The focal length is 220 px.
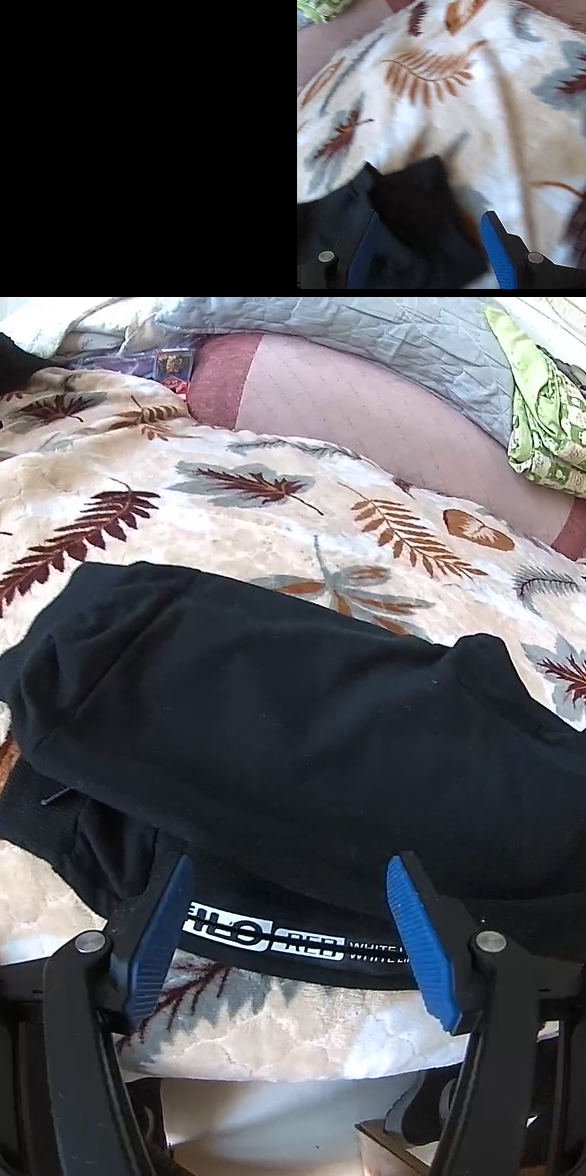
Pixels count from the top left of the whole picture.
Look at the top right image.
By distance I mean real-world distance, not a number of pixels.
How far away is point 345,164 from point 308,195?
8.0 centimetres

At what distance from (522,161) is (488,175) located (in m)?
0.029

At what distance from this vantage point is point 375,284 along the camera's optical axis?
0.148 metres

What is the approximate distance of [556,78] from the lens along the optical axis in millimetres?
193

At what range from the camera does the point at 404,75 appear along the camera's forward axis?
0.973 ft

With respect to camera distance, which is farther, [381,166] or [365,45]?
[365,45]

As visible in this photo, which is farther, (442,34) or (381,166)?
(442,34)

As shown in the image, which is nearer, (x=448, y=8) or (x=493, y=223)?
(x=493, y=223)

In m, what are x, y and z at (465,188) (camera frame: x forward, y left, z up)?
(0.172, -0.019, -0.035)

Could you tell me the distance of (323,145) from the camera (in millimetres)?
306

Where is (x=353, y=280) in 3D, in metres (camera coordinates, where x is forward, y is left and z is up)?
(0.064, 0.032, -0.050)

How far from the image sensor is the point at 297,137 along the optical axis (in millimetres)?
361

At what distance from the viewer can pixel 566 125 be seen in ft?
0.536

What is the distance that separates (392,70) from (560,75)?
0.745ft

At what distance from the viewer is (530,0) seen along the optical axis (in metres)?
0.315

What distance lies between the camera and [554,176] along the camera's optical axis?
14.8cm

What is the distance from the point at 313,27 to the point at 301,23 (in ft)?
0.138
